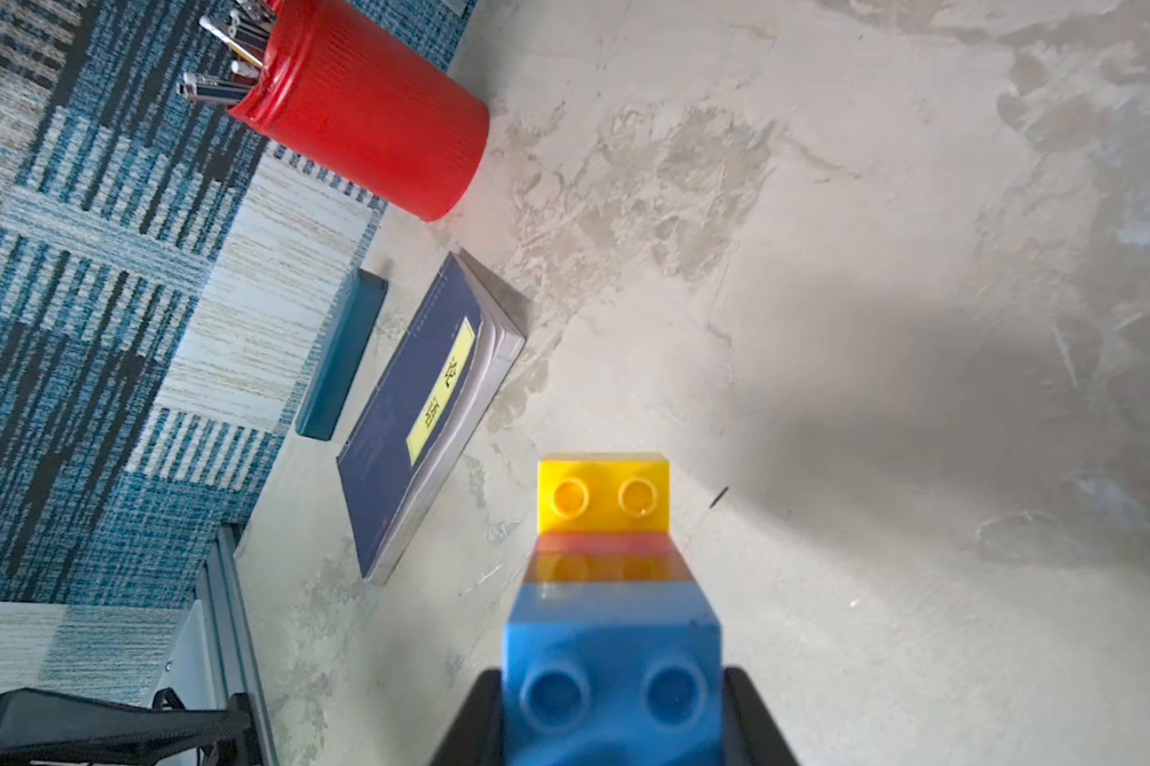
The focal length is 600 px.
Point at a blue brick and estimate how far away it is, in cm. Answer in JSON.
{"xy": [611, 652], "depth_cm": 8.0}
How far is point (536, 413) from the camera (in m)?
0.34
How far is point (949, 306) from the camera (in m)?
0.20
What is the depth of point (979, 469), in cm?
18.5
